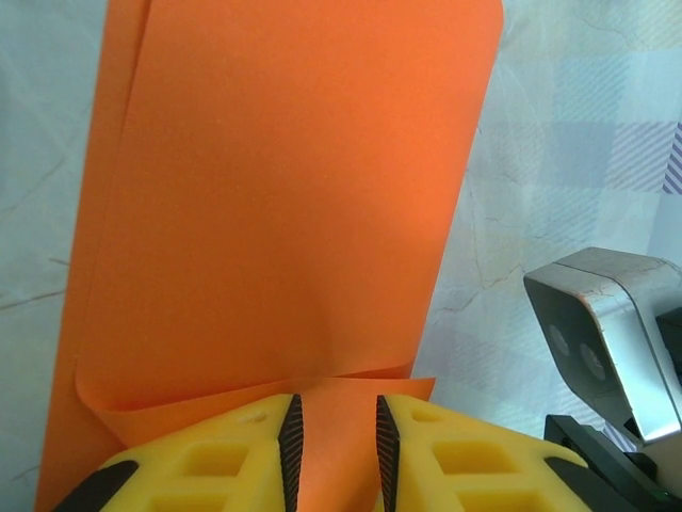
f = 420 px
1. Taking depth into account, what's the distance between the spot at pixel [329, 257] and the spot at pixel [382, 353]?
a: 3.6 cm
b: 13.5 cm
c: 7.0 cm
a: 3.6 cm
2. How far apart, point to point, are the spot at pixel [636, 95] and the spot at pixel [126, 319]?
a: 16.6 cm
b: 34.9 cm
b: 34.9 cm
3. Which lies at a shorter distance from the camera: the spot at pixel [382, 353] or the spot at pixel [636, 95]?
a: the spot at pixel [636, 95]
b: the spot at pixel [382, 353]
b: the spot at pixel [382, 353]
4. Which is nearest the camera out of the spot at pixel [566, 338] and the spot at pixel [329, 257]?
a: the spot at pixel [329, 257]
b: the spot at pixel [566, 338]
a: the spot at pixel [329, 257]
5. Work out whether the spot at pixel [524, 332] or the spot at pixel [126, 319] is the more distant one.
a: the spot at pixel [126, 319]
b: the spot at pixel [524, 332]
b: the spot at pixel [524, 332]
